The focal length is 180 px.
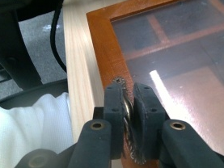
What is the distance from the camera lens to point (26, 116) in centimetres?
30.0

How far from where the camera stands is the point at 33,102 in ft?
1.378

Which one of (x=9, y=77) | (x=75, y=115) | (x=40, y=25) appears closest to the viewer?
(x=75, y=115)

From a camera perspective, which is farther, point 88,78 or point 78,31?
point 78,31

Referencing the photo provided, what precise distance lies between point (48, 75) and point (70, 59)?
1110 mm

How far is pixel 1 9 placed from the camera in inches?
11.03

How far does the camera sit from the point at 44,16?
5.809 feet

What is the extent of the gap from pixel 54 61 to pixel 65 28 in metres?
1.120

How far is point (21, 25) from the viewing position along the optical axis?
1.770m

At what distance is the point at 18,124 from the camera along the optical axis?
275mm

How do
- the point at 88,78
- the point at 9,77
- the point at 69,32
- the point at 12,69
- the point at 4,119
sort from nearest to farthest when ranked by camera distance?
the point at 88,78 → the point at 4,119 → the point at 69,32 → the point at 12,69 → the point at 9,77

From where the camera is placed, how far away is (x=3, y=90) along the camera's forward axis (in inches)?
51.38

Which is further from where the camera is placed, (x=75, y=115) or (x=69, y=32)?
(x=69, y=32)

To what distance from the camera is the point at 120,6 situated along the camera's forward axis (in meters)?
0.222

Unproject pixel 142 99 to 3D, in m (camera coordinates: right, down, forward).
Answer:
(0.015, 0.008, 0.091)

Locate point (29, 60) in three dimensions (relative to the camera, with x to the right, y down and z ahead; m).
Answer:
(-0.202, -0.058, 0.428)

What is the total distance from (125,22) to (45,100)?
210 millimetres

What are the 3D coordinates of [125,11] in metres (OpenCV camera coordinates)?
(0.016, -0.088, 0.216)

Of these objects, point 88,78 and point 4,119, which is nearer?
point 88,78

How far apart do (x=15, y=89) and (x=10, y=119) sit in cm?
115.6

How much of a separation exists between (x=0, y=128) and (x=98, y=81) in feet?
0.528

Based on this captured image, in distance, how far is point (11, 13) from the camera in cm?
31.9

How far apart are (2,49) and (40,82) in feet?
0.481
